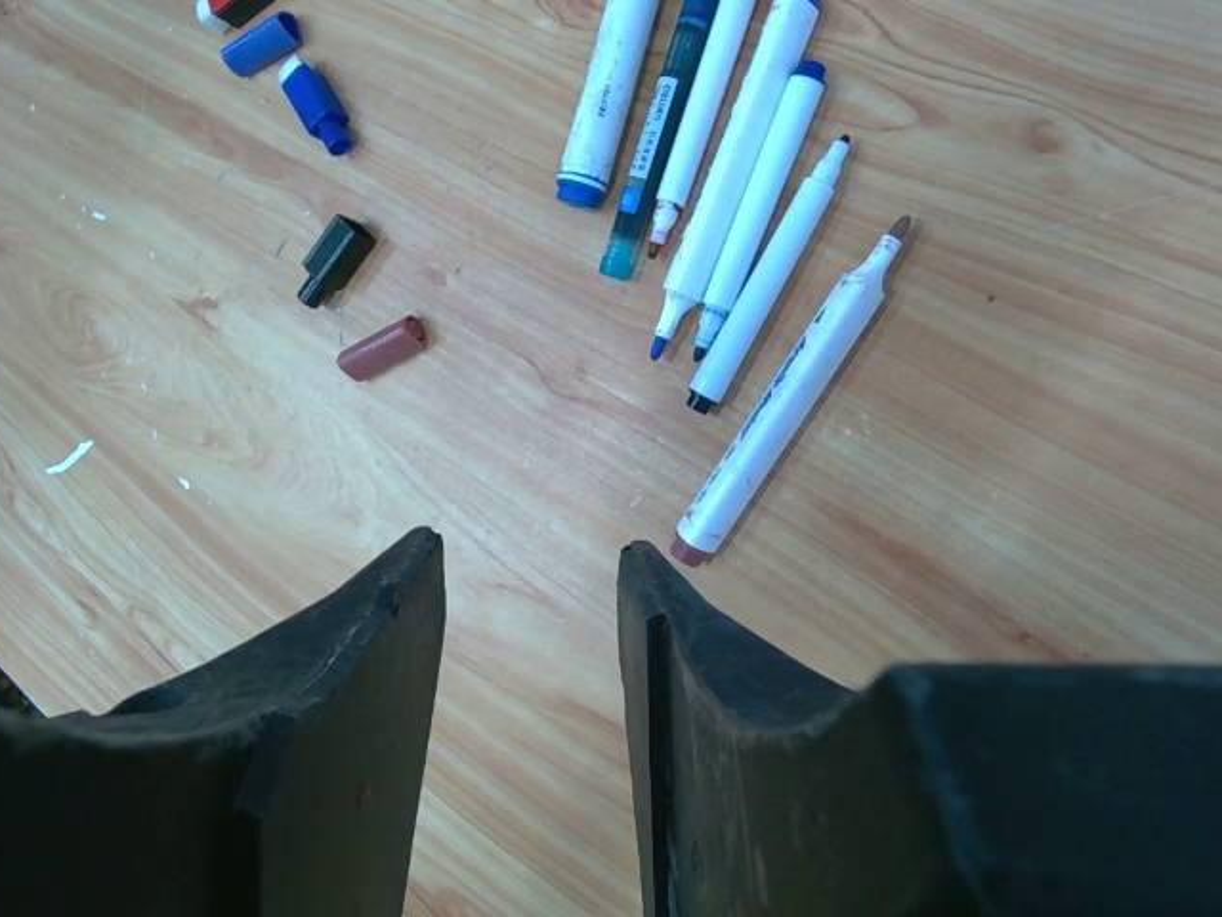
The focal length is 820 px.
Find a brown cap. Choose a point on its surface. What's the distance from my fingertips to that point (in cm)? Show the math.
Where the fingertips would meet: pixel (528, 553), depth ~ 14.9 cm
Brown cap: pixel (398, 342), depth ~ 27.9 cm
Forward = object depth - fingertip depth = 27.9 - 14.9 = 13.0 cm
Right of the fingertips ~ -4.9 cm
Down from the fingertips ~ -5.6 cm
Straight-line distance = sqrt(forward**2 + right**2 + down**2) = sqrt(13.0**2 + (-4.9)**2 + (-5.6)**2) = 15.0 cm
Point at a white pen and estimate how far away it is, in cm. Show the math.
Position in the image: (713, 381)
Edge pixels: (696, 410), (845, 136)
Apparent span = sqrt((845 - 696)**2 + (410 - 136)**2) = 312 px
True span ~ 8.4 cm
Distance from the camera = focal length * true span / apparent span = 820 * 8.4 / 312 = 22.1 cm
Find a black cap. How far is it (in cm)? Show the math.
Position in the image: (340, 249)
Edge pixels: (303, 303), (359, 223)
Apparent span = sqrt((359 - 303)**2 + (303 - 223)**2) = 98 px
True span ~ 3.5 cm
Distance from the camera = focal length * true span / apparent span = 820 * 3.5 / 98 = 29.3 cm
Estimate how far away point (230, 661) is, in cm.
8.9
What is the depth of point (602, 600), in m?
0.257
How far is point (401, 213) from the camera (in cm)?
28.7
